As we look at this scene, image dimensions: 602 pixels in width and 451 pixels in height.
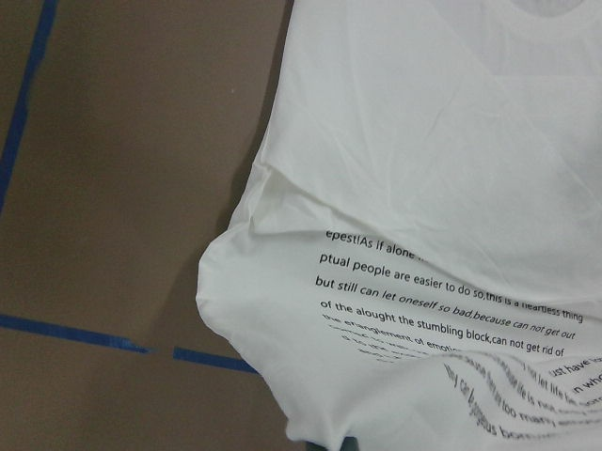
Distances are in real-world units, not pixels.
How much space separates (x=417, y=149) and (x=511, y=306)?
17.2cm

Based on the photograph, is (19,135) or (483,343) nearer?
(19,135)

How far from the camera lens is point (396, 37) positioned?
1.266 feet

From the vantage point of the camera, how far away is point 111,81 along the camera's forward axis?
1.123ft

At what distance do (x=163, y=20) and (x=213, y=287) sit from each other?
217 mm

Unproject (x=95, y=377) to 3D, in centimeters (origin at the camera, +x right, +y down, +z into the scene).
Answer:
(-16.8, 12.2, 35.6)

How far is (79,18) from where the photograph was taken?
332 millimetres

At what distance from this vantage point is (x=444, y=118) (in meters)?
0.395

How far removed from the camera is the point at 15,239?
333 millimetres

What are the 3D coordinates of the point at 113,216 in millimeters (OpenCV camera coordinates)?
(-151, -9, 351)

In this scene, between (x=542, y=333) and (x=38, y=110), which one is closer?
(x=38, y=110)

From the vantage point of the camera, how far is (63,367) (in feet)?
1.145

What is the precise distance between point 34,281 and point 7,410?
0.101 m

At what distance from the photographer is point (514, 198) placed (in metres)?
0.414

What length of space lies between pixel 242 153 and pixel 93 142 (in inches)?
4.57

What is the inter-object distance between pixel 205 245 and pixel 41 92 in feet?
0.554

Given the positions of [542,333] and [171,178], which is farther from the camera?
[542,333]

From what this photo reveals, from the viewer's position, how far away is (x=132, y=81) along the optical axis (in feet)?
1.136

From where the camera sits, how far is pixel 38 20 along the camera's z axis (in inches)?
12.70

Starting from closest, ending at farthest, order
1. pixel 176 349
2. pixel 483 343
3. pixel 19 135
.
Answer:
pixel 19 135 < pixel 176 349 < pixel 483 343

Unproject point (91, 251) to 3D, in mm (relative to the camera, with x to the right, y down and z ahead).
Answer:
(-167, 19, 349)

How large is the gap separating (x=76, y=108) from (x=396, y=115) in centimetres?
26.1

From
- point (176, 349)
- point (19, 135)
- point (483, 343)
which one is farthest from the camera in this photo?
point (483, 343)
